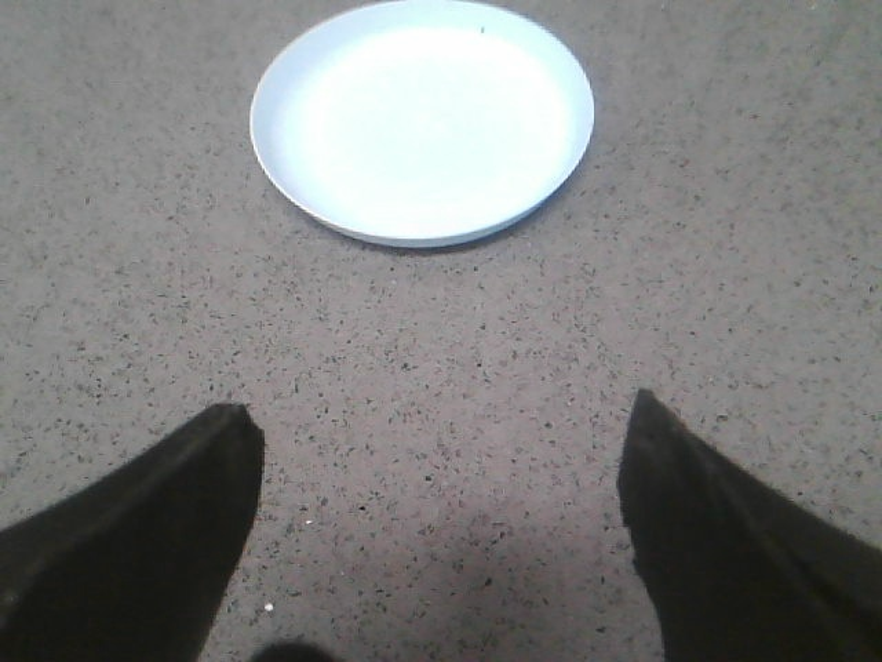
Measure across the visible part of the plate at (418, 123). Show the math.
Actual size ≈ 18.3 cm
Edge pixels: (251, 123), (593, 123)
Apparent size = 593 - 251 = 342 px
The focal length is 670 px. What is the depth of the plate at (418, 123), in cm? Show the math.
Depth = focal length · actual size / apparent size = 670 · 18.3 / 342 = 35.9 cm
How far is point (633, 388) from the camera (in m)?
0.297
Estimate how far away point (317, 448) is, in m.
0.287
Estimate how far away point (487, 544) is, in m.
0.264
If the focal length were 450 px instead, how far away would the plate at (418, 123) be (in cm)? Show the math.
Depth = focal length · actual size / apparent size = 450 · 18.3 / 342 = 24.1 cm
